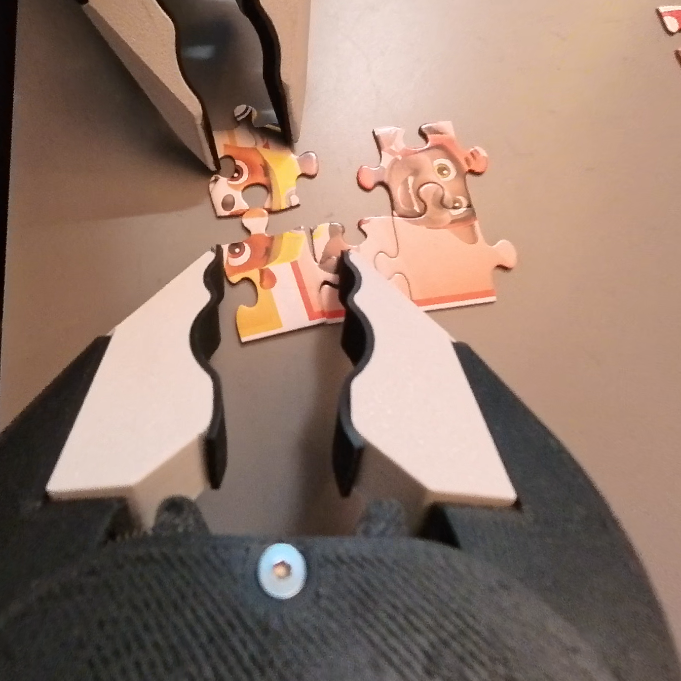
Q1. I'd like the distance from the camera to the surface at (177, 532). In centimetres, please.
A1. Roughly 5.8 centimetres from the viewpoint.

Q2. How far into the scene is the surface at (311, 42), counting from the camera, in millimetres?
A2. 164 millimetres.

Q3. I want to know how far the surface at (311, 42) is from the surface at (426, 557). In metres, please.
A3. 0.193 metres or so.

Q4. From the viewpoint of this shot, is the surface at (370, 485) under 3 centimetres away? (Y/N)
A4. N

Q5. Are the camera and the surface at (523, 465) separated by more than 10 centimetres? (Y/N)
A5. N

